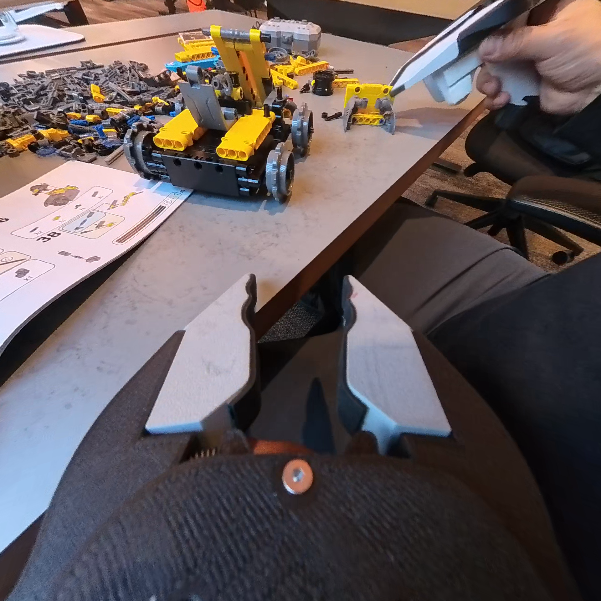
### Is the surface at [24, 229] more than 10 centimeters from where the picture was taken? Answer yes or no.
Yes

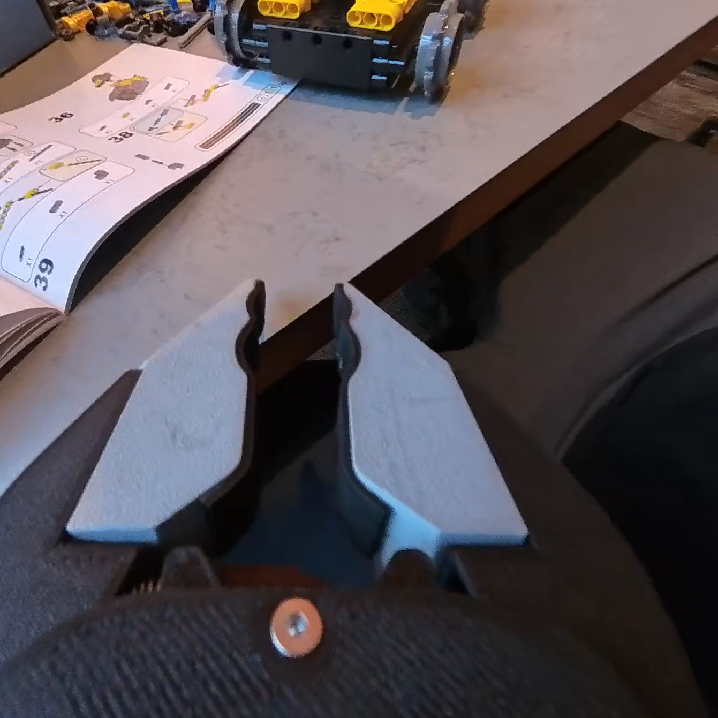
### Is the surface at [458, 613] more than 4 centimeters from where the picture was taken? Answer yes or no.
Yes

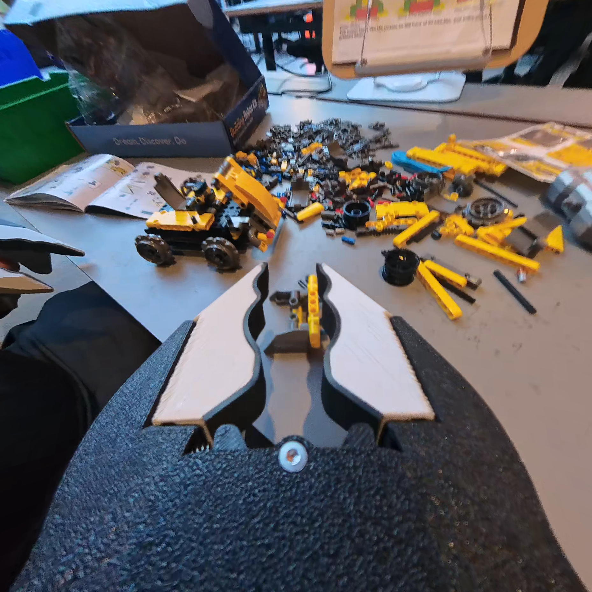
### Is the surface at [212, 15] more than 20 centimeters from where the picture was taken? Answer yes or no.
Yes

